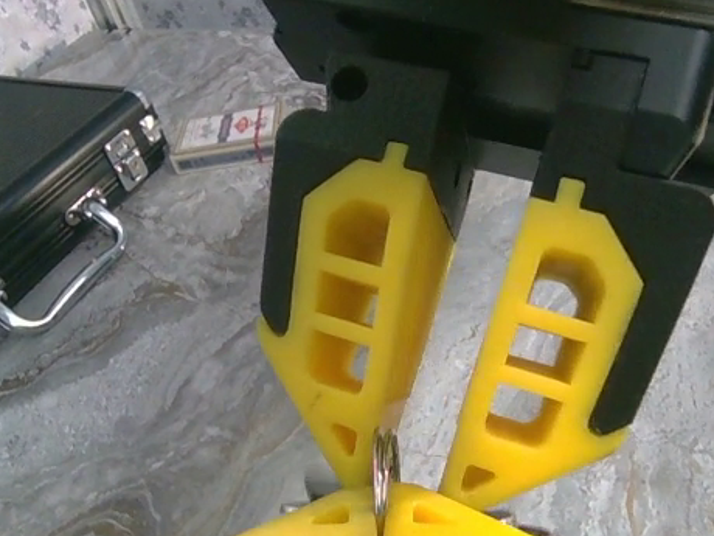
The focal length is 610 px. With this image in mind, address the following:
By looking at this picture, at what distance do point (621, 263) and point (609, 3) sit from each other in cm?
3.8

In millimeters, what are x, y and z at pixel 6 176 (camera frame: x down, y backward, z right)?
(-60, -403, -229)

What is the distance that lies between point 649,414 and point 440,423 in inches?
3.88

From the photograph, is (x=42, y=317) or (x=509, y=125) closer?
(x=509, y=125)

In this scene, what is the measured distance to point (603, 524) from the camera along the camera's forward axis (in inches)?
9.75

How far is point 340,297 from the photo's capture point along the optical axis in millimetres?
111

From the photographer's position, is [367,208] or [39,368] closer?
[367,208]

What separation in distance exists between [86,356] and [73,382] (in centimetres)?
1.9

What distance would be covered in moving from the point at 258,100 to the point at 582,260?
20.28 inches

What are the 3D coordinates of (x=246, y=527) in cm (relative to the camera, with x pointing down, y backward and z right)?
(11.7, -27.1, -5.0)

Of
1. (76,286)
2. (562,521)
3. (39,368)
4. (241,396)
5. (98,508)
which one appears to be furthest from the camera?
(76,286)

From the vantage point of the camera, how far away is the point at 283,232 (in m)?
0.10

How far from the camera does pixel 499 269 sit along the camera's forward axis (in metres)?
0.36

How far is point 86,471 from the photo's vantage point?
30.6 centimetres

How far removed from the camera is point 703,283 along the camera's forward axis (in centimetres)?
33.2

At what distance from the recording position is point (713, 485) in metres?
0.25

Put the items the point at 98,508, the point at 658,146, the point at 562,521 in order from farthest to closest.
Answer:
the point at 98,508 → the point at 562,521 → the point at 658,146

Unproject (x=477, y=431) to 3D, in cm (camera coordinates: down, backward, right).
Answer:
(2.7, -10.0, 2.0)

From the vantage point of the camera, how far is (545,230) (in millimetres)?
91

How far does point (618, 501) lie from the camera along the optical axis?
9.98 inches

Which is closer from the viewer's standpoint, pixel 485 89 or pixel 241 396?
pixel 485 89

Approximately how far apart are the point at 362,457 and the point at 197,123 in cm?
45.4
